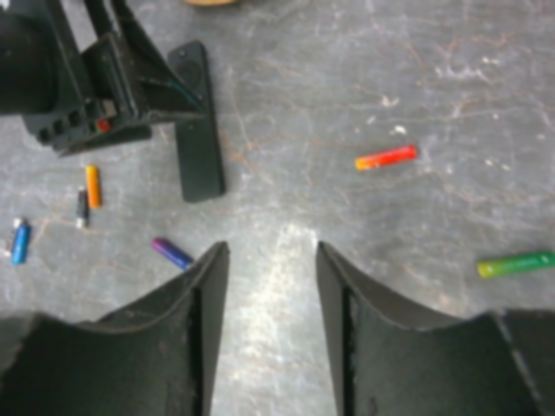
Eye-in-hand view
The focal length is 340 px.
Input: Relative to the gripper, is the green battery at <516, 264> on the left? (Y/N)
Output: N
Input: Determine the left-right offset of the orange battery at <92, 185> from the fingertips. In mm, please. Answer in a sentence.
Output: Laterally, the orange battery at <92, 185> lies away from the gripper tips by 182 millimetres left.
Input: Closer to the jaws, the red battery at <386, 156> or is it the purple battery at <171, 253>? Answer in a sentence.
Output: Looking at the red battery at <386, 156> and the purple battery at <171, 253>, the one closer to the robot's fingers is the red battery.
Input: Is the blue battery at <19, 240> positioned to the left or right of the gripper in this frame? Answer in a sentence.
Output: For alignment with the blue battery at <19, 240>, the direction of travel is left.
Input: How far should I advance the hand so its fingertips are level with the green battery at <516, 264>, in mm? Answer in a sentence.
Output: For the fingertips to be even with the green battery at <516, 264>, the arm must advance 24 millimetres.
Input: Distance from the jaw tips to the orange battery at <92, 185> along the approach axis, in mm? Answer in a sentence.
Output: Counting only the direction the gripper points, the orange battery at <92, 185> is ahead of the jaw tips by 156 millimetres.
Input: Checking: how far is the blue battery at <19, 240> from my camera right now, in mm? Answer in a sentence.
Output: The blue battery at <19, 240> has a depth from the camera of 368 millimetres.
